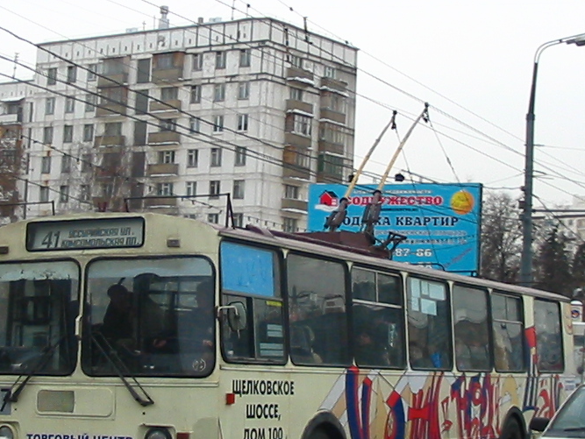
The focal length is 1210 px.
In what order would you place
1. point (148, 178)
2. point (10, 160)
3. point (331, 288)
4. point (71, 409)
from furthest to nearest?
point (148, 178) → point (10, 160) → point (331, 288) → point (71, 409)

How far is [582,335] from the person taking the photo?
55967mm

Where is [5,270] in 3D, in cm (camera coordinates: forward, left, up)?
(1075, 257, -46)

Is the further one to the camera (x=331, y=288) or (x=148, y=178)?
(x=148, y=178)

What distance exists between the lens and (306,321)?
11562 millimetres

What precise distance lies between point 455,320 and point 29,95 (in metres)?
67.3

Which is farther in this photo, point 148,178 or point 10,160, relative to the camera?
point 148,178

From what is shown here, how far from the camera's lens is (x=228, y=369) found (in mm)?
10012

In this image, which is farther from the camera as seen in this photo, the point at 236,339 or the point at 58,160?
the point at 58,160

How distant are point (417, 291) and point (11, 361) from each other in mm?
5515

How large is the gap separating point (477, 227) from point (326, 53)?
134 ft

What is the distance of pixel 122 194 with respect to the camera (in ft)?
219

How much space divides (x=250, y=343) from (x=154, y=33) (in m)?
65.5

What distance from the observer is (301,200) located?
7473 cm

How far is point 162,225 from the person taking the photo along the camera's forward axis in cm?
1019

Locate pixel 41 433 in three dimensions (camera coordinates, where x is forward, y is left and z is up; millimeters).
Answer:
(10181, 2134, -1821)

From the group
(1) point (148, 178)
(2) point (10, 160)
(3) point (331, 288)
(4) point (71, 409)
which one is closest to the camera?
(4) point (71, 409)

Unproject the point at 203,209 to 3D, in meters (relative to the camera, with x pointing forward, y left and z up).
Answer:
(73.91, 5.47, 0.58)

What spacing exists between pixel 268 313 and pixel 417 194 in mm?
26266

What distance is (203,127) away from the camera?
241ft

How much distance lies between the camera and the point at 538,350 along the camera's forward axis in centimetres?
1843

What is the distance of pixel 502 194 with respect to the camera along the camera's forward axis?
259ft

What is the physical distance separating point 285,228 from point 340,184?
39.6 metres
